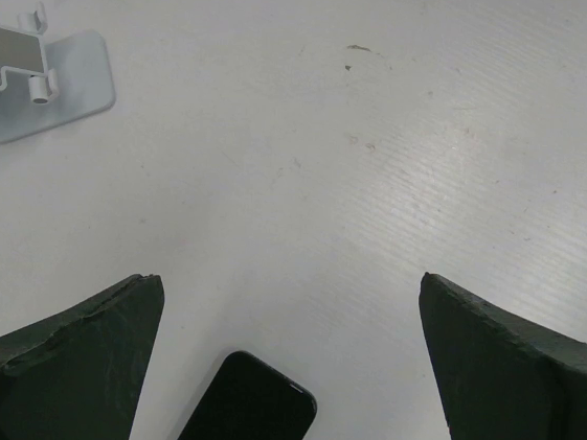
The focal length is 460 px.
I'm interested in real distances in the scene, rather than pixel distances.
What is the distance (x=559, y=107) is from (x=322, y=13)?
0.567 ft

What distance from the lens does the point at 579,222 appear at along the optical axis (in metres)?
0.283

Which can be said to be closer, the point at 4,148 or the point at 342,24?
the point at 342,24

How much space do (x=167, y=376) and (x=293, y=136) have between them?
0.188 metres

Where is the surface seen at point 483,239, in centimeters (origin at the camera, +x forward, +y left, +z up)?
(29.1, -12.2, -1.3)

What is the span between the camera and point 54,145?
348 mm

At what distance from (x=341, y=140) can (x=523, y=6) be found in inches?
6.00

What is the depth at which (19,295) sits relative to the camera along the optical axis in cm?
33.7

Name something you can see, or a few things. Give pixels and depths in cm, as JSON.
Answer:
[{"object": "silver stand", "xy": [0, 64], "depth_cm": 28.9}]

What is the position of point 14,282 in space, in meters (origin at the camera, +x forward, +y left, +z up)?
(0.339, 0.211, -0.047)

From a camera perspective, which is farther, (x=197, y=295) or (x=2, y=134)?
(x=2, y=134)

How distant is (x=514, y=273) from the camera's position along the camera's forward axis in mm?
285

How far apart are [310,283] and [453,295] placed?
0.190 meters

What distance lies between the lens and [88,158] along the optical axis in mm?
342

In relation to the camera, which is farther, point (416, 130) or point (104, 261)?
point (104, 261)

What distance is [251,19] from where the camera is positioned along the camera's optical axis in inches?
13.20

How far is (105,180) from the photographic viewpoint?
0.337m

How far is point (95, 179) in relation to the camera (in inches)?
13.34
